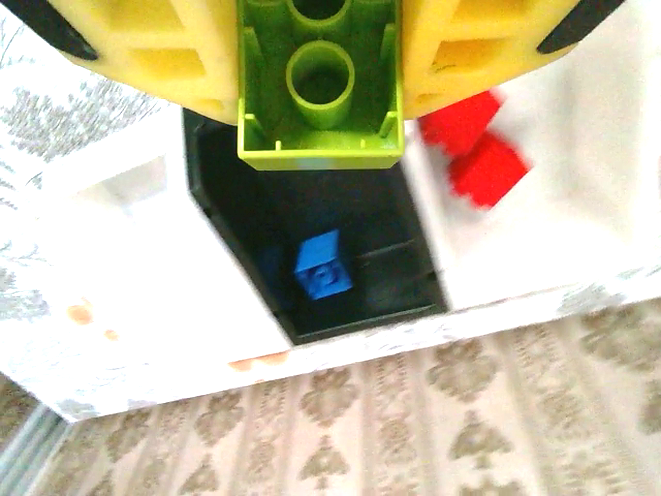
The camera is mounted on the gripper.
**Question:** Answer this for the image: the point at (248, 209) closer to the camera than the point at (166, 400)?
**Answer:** Yep.

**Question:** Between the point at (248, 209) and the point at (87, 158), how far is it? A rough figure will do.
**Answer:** A straight line from the point at (87, 158) to the point at (248, 209) would be 11 centimetres long.

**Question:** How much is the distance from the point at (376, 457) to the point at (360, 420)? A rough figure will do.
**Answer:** The actual distance between the point at (376, 457) and the point at (360, 420) is close to 4 centimetres.

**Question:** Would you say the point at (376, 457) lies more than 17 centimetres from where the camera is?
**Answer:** Yep.

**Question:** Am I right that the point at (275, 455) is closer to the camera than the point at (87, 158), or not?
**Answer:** Nope.

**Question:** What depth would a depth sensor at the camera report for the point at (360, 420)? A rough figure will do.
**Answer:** The point at (360, 420) sits 39 centimetres from the camera.

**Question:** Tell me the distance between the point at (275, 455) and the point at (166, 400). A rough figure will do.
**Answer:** The straight-line distance between the point at (275, 455) and the point at (166, 400) is 18 centimetres.

